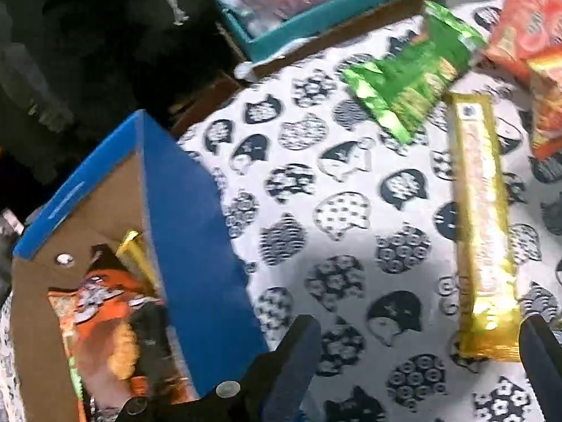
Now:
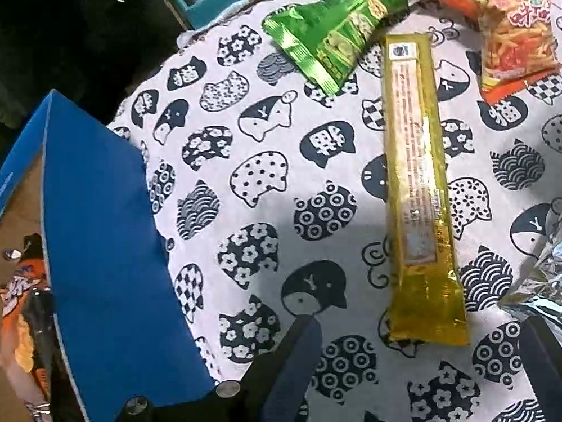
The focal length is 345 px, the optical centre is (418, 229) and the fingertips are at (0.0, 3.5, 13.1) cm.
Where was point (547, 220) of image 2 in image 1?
out of view
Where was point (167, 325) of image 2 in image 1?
[248, 341]
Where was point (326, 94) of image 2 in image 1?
[399, 143]
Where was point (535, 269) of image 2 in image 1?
out of view
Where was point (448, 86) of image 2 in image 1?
[504, 142]
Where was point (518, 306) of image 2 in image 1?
out of view
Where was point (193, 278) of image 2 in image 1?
[279, 300]
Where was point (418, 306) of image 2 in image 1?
[486, 330]
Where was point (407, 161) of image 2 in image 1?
[478, 210]
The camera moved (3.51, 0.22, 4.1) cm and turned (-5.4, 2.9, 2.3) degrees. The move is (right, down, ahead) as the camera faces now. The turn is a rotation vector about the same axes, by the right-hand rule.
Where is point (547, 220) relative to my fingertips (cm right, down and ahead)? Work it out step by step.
Match in image 1: out of view, so can't triangulate
Depth ≈ 21.8 cm
Right of the camera ≈ 8.6 cm
Down from the camera ≈ -0.6 cm
Offset = (right, down, depth) − fingertips = (8.6, -0.6, 21.8) − (0.0, 3.5, 13.1) = (8.6, -4.1, 8.7) cm
Would the fingertips close on that exact spot? no
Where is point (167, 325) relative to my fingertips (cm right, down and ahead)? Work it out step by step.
Match in image 1: (248, 341)
Lens distortion: too large to triangulate
Depth ≈ 15.9 cm
Right of the camera ≈ -14.9 cm
Down from the camera ≈ 5.7 cm
Offset = (right, down, depth) − fingertips = (-14.9, 5.7, 15.9) − (0.0, 3.5, 13.1) = (-14.9, 2.2, 2.8) cm
Would the fingertips close on that exact spot? no
